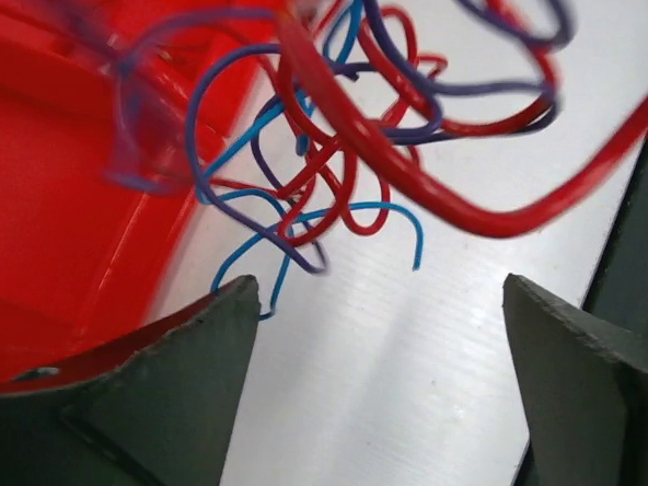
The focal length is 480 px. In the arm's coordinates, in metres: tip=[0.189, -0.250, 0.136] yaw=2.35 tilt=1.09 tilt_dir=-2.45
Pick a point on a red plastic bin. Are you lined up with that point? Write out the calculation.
Red plastic bin: at (48, 244)
Spot straight below the gripper: (349, 304)
Offset right in the image ≈ -0.156 m
Offset up in the image ≈ 0.028 m
Image right, in the arm's axes = (cos(yaw), sin(yaw)) = (cos(2.35), sin(2.35)) = (-0.703, 0.711)
Image up, in the arm's axes = (-sin(yaw), cos(yaw)) = (-0.711, -0.703)
Move = offset right × image right + offset up × image up = -0.156 × (-0.703, 0.711) + 0.028 × (-0.711, -0.703) = (0.090, -0.131) m
New position = tip + move = (0.189, -0.250) + (0.090, -0.131) = (0.279, -0.381) m
Distance to move = √(0.090² + (-0.131)²) = 0.159 m
Lined up (within 0.02 m)? 0.159 ≥ 0.02, so no
